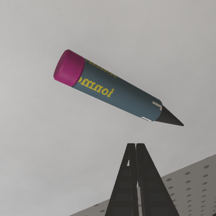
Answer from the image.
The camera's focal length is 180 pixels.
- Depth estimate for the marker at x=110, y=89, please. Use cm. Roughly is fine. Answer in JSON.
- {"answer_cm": 10}
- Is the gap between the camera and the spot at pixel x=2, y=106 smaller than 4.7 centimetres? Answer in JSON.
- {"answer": false}
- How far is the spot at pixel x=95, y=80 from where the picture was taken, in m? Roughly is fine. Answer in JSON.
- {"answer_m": 0.09}
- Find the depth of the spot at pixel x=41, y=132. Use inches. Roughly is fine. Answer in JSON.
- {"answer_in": 5}
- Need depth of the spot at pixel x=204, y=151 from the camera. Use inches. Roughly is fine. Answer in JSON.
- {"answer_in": 7}
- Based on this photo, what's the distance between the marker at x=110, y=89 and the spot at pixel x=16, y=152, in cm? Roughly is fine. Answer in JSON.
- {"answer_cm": 10}
